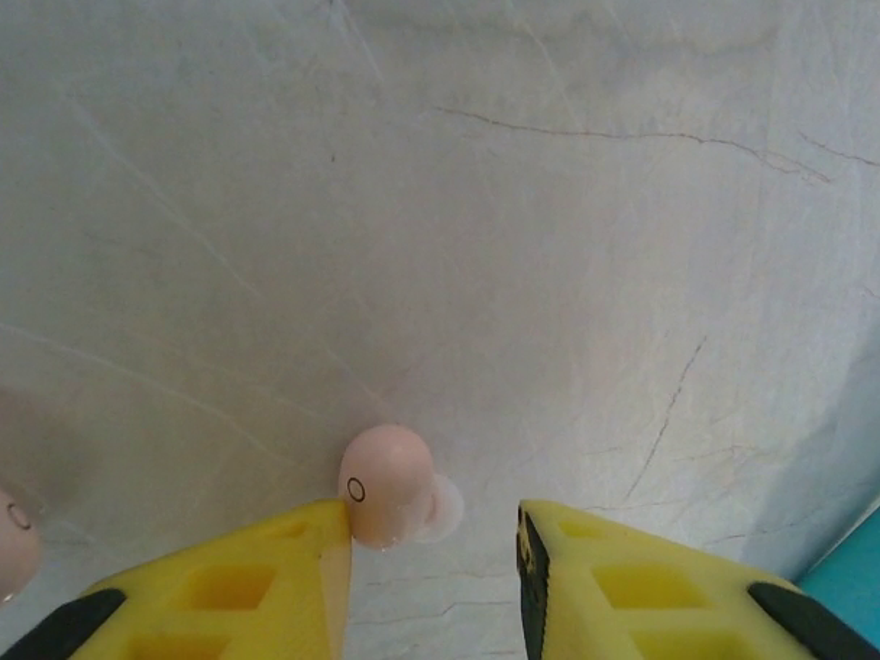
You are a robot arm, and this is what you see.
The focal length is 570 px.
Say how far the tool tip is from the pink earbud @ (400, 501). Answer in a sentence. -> Right now, the pink earbud @ (400, 501) is 0.7cm from the gripper tips.
